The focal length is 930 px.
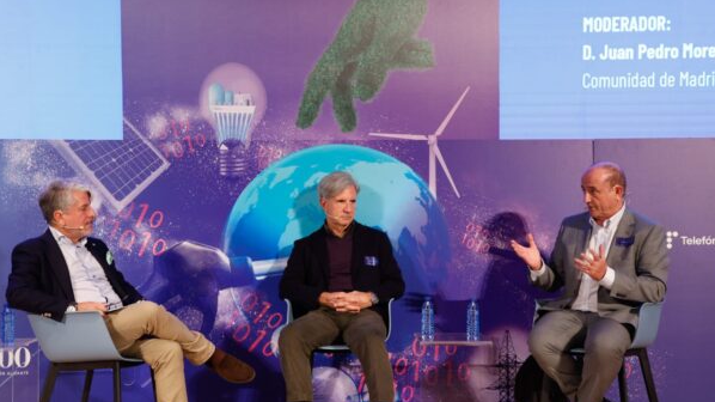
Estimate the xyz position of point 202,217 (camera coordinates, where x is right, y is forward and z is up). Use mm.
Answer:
(-897, 5409, -93)

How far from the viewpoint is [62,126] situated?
536 cm

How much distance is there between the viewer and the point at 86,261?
184 inches

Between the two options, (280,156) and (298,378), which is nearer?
(298,378)

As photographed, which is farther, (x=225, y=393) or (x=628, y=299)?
(x=225, y=393)

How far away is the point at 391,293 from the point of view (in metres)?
4.83

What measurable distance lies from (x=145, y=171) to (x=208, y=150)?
0.38 m

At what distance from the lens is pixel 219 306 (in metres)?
5.44

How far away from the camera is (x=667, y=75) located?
5.43 meters

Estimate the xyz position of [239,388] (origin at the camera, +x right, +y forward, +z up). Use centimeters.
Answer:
(-69, 547, -110)

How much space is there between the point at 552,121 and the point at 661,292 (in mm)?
1329

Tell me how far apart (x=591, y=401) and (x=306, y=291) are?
4.91 feet

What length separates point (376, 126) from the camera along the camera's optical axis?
5.42m

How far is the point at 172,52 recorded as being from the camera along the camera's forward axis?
537 cm

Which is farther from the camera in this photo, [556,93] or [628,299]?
[556,93]

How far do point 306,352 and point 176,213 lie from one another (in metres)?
1.30

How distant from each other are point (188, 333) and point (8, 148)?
5.40ft

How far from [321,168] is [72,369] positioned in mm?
1841

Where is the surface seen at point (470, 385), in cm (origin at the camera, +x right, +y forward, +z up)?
(63, 526, -104)

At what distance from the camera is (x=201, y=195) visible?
17.7 ft

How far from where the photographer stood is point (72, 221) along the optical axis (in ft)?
14.9
